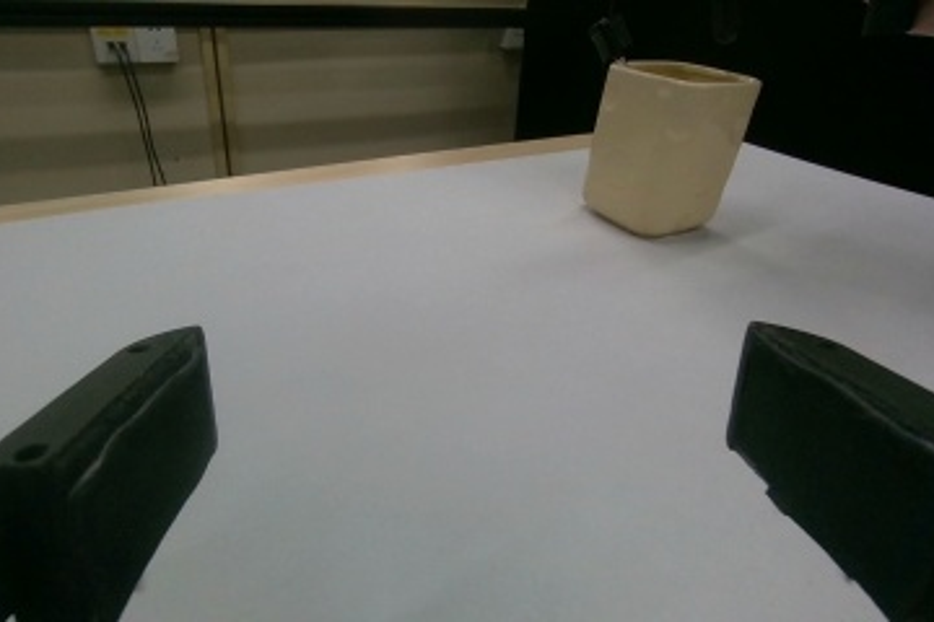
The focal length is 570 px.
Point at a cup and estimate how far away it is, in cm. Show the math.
Pixel: (670, 146)
Edges: (596, 131), (731, 165)
Apparent span = √((731 − 596)² + (165 − 131)²) = 139 px
Physical span ≈ 9.7 cm
Depth = focal length × physical span ÷ apparent span = 570 × 9.7 ÷ 139 = 39.8 cm
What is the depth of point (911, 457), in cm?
6.3
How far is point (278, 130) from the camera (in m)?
1.519
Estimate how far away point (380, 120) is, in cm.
164.1
